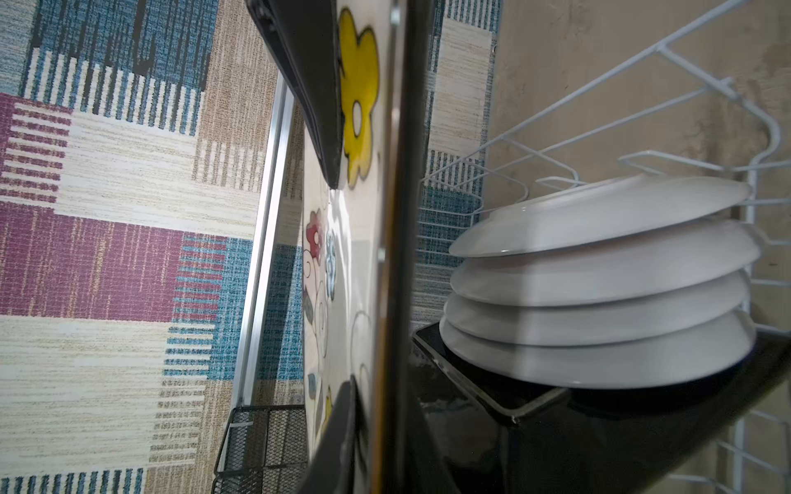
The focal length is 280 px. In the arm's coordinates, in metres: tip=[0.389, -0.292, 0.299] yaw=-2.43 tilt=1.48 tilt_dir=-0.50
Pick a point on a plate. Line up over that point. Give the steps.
Plate: at (665, 259)
Where the gripper would land: (717, 419)
Offset right in the picture ≈ 0.031 m, after correcting for the viewing angle (in raw pixels, the point is left of the landing spot)
Offset up in the picture ≈ 0.059 m
Picture right, in the arm's axes = (cos(yaw), sin(yaw)) = (cos(-2.43), sin(-2.43)) = (-0.757, -0.653)
Picture up, in the arm's axes = (-sin(yaw), cos(yaw)) = (0.653, -0.757)
Move = offset right × picture right + offset up × picture up = 0.031 × (-0.757, -0.653) + 0.059 × (0.653, -0.757) = (0.015, -0.065) m
Goal = tip + move = (0.389, -0.292) + (0.015, -0.065) = (0.404, -0.357) m
Length of the move = √(0.015² + (-0.065)²) = 0.067 m
Lined up before the move (within 0.02 m)? 0.067 ≥ 0.02, so no
